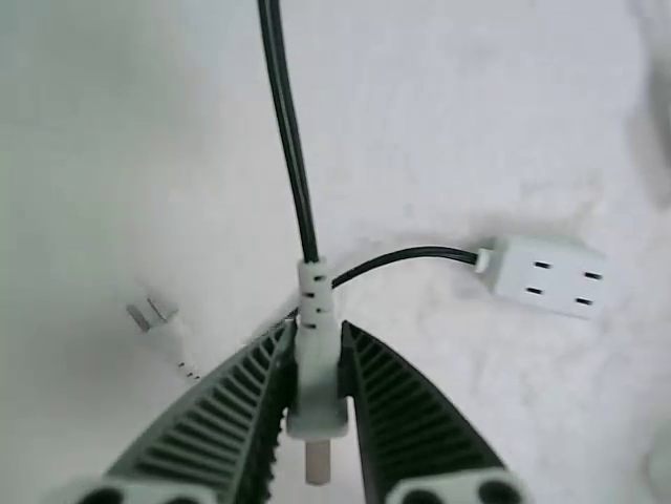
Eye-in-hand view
Query: Would you say the point at (x=120, y=274) or the point at (x=109, y=21) is farther from the camera?
Result: The point at (x=120, y=274)
Query: Compared with the point at (x=624, y=427), is the point at (x=344, y=84) farther from the camera? Answer yes or no.
Result: No
Query: depth from camera for the point at (x=426, y=212)
Report lengths in centimetres.
Result: 22.2 centimetres
